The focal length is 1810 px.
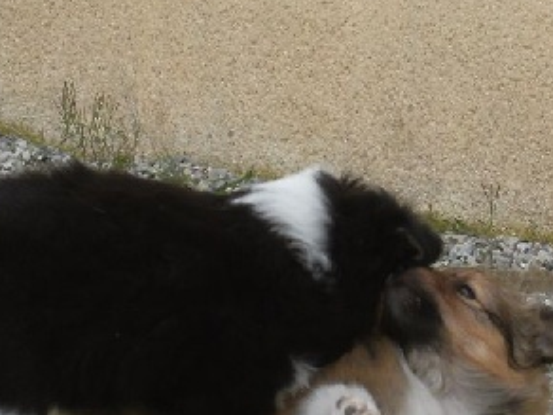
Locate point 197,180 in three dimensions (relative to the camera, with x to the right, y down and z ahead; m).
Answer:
(-0.33, -0.11, 7.65)

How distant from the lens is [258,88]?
7.81 metres

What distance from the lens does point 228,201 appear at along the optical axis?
396 centimetres

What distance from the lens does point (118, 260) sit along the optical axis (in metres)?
3.67

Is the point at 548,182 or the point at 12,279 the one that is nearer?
the point at 12,279

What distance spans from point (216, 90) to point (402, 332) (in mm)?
4030

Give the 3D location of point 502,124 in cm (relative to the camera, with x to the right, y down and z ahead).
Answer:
(87, -32, 698)

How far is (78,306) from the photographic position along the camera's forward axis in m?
3.60

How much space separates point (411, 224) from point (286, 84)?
3.70 m

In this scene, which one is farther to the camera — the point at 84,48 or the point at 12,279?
the point at 84,48

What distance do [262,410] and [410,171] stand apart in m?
3.60

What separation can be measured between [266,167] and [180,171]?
0.37m

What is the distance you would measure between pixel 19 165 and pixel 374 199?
4.13m

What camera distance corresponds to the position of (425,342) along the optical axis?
4.06 metres

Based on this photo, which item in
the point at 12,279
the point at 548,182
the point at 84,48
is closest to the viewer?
the point at 12,279

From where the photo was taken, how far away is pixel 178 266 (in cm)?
370

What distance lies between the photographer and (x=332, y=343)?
3838 millimetres

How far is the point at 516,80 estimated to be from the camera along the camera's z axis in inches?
273

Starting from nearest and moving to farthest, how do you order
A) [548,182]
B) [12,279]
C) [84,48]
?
[12,279] < [548,182] < [84,48]

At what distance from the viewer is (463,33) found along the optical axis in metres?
7.10

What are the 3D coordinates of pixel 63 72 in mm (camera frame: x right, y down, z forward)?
(-1008, -636, 8551)

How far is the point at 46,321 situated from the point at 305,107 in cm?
414
